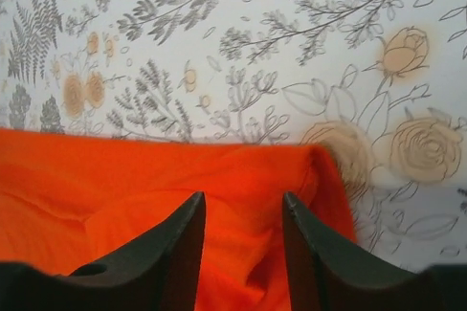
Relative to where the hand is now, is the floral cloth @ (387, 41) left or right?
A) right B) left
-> A
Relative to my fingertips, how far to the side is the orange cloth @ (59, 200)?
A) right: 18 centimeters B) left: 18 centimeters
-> B
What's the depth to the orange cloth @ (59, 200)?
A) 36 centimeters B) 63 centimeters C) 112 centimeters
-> A
